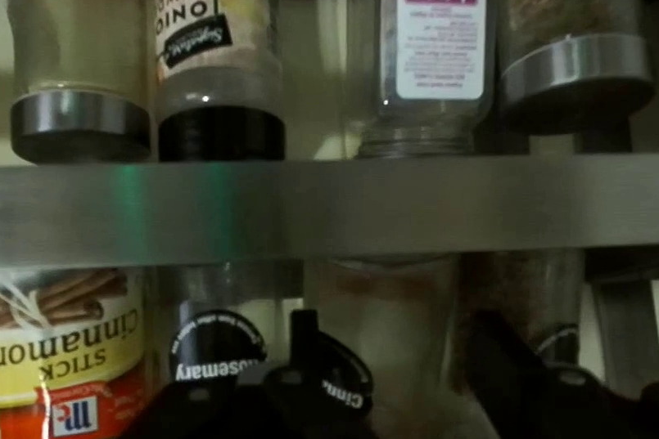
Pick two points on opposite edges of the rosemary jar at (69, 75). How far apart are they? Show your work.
True size ≈ 4.0 cm
Opposite edges: (14, 77), (145, 74)
Apparent size = √((145 - 14)² + (77 - 74)²) = 131 px
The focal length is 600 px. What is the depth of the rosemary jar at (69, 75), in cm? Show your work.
Depth = focal length × true size / apparent size = 600 × 4.0 / 131 = 18.3 cm
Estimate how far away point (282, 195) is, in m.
0.146
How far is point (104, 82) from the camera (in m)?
0.188
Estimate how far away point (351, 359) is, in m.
0.167
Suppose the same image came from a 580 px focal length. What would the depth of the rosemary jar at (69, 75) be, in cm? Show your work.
Depth = focal length × true size / apparent size = 580 × 4.0 / 131 = 17.7 cm
